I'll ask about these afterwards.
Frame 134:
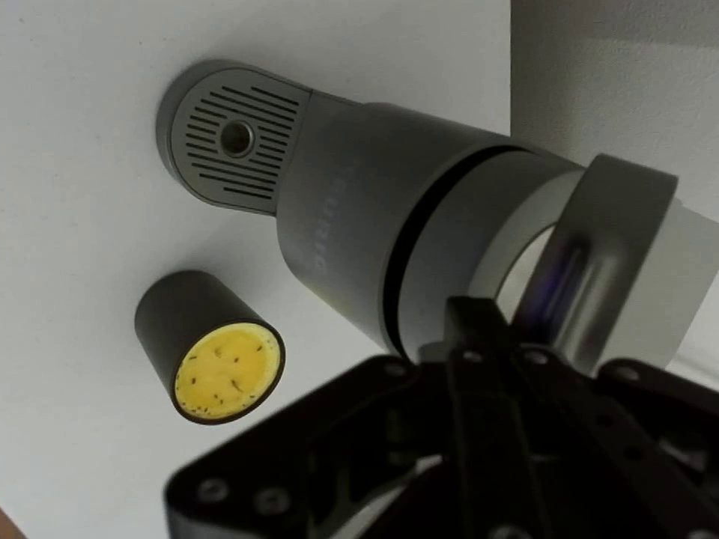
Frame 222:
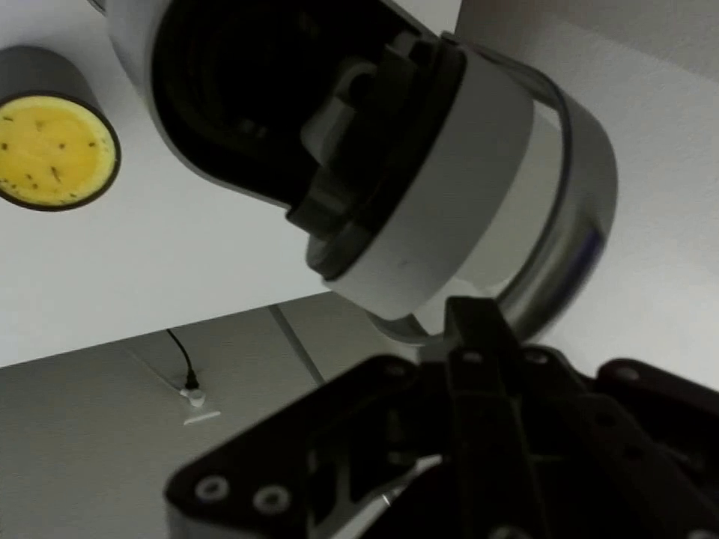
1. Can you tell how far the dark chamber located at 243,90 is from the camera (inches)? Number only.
8.5
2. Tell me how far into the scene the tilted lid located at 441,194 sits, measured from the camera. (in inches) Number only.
7.2
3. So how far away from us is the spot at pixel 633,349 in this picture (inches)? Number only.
29.4
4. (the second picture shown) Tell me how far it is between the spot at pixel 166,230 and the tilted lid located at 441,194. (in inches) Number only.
18.4
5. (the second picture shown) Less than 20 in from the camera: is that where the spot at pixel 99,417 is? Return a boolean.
False
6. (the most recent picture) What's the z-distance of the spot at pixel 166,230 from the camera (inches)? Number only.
23.2
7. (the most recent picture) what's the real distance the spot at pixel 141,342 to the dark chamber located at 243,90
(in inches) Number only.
41.3
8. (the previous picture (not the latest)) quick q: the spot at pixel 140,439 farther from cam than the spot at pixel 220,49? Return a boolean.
True
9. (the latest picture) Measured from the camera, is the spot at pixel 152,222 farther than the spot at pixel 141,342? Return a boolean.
False
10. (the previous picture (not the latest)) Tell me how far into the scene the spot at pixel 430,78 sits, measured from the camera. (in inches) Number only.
21.5
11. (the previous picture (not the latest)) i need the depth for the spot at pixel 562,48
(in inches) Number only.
30.6
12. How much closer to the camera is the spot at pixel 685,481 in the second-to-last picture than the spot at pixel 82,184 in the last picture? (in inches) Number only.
13.4
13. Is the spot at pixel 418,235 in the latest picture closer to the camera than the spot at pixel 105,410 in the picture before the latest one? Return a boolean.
True
